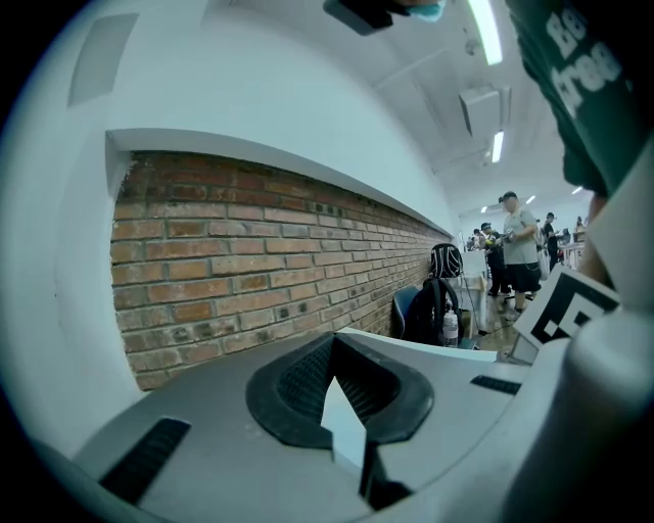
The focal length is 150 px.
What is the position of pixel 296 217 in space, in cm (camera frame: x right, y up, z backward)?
(-12.9, 17.2, -59.7)

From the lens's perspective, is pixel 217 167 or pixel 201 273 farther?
pixel 217 167

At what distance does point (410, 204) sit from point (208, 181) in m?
1.242

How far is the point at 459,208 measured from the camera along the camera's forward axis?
376.4cm

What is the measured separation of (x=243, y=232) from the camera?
18.02 inches

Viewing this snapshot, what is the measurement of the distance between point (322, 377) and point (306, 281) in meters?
0.507

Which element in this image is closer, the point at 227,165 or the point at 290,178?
the point at 227,165

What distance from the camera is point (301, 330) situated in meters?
0.544

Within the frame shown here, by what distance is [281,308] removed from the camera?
1.665 ft

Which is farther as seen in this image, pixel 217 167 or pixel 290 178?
pixel 290 178

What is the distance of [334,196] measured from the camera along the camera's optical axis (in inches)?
29.63

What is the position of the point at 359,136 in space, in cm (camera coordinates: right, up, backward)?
(16.9, 70.0, -72.6)

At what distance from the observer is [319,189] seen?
691 mm

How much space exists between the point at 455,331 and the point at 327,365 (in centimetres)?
91.6

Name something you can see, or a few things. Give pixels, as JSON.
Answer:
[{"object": "light shirt", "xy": [519, 255]}]

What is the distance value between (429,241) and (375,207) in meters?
1.363

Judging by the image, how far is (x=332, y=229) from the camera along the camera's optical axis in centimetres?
71.7

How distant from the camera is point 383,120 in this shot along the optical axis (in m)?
1.120
